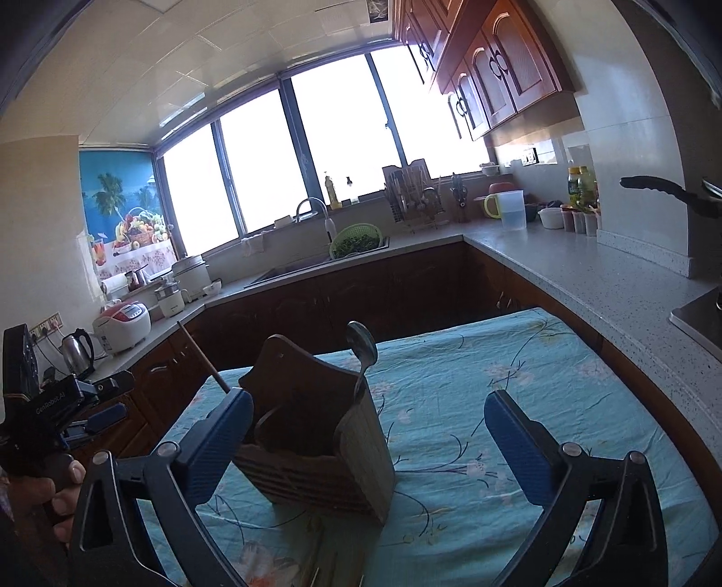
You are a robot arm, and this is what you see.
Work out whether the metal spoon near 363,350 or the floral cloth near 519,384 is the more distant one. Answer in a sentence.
Checking the metal spoon near 363,350 against the floral cloth near 519,384, the farther from the camera turns out to be the floral cloth.
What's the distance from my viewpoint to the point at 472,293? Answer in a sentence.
Along the camera's viewing axis, the point at 472,293 is 48.6 inches out.
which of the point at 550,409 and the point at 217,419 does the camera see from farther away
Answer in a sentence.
Of the point at 550,409 and the point at 217,419, the more distant from the viewpoint is the point at 550,409.
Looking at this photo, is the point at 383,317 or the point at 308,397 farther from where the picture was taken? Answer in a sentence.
Of the point at 383,317 and the point at 308,397, the one with the larger depth is the point at 383,317.
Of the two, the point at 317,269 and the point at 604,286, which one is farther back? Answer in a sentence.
Of the point at 317,269 and the point at 604,286, the more remote from the camera is the point at 317,269.
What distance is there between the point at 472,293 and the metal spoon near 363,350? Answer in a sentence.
The point at 472,293 and the metal spoon near 363,350 are 45.6 inches apart.
